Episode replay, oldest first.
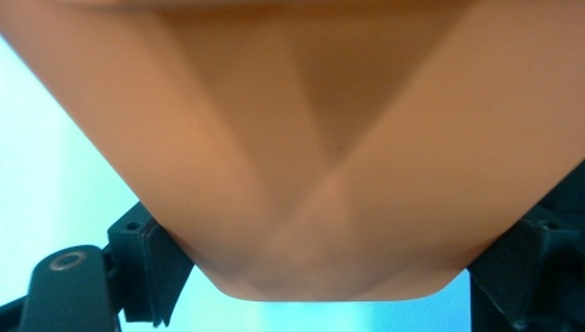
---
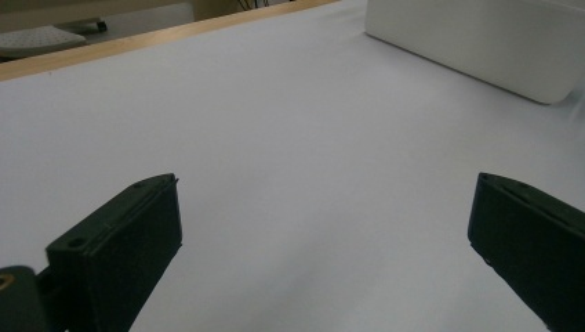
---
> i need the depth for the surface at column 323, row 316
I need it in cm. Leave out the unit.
15.8
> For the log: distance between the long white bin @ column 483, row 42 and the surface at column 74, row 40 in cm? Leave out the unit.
179.2
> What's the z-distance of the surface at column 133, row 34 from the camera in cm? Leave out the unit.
177.3
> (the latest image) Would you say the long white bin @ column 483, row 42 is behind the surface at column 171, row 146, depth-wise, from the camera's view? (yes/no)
yes
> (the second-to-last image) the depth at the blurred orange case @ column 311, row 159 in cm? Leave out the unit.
5.0
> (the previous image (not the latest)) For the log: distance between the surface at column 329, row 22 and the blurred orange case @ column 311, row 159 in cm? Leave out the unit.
2.3
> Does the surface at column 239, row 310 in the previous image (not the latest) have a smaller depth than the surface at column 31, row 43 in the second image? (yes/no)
yes
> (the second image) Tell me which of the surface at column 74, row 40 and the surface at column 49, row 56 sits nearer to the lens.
surface at column 49, row 56
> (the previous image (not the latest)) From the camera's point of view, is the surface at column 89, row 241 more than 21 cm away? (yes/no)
no
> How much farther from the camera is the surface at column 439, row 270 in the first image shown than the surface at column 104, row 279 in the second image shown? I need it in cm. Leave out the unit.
2.2
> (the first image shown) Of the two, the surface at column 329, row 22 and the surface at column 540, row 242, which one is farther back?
surface at column 540, row 242
